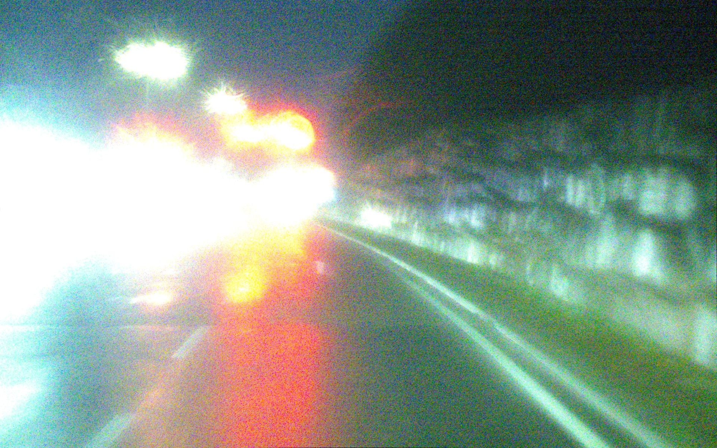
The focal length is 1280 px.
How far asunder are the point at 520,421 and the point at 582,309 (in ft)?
20.8

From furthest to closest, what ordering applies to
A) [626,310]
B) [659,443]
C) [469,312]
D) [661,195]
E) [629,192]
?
[469,312] > [629,192] > [626,310] > [661,195] > [659,443]

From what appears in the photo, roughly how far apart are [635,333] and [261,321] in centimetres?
484

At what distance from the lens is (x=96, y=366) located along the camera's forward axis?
11.3 meters

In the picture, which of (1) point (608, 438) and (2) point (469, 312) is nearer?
(1) point (608, 438)

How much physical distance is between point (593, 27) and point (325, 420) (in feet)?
76.3

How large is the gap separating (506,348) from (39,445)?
5.98 m

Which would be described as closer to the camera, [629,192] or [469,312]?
[629,192]

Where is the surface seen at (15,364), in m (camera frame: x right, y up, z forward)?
(-3.03, -1.28, 11.39)

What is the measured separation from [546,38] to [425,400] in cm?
2563

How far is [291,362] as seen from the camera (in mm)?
11470

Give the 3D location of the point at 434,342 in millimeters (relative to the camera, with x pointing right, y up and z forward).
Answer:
(788, -1238, 12947)

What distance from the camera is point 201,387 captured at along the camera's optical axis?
10.1m

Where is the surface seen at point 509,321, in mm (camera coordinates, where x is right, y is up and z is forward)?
(1753, -1154, 14617)

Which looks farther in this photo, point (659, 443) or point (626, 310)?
point (626, 310)

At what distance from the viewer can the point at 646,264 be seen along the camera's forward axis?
13.1m

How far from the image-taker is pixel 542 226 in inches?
758

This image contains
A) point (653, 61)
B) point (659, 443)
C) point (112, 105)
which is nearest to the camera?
point (659, 443)

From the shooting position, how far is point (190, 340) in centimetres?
1294

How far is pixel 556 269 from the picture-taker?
1698cm

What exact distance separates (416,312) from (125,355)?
5371 mm

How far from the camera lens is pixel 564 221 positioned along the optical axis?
1737 centimetres

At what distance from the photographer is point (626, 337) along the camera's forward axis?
40.0 ft
